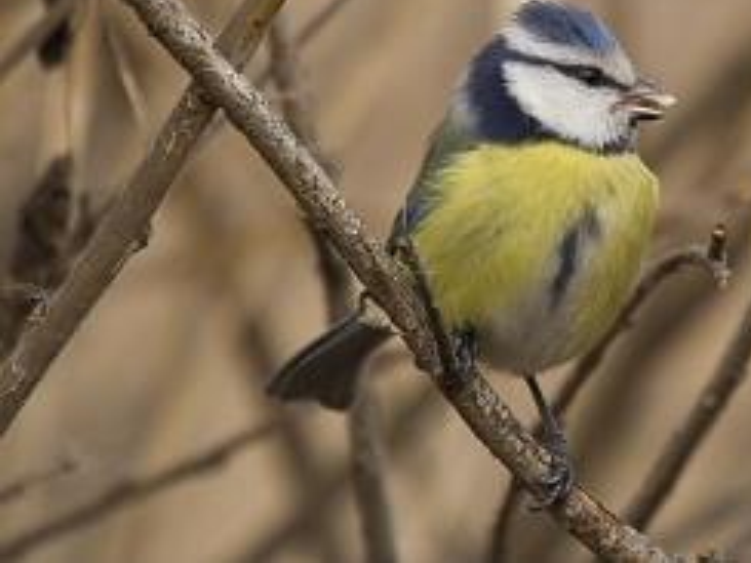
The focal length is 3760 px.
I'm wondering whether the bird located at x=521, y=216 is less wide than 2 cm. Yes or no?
no

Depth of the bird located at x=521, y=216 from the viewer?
76.4 cm

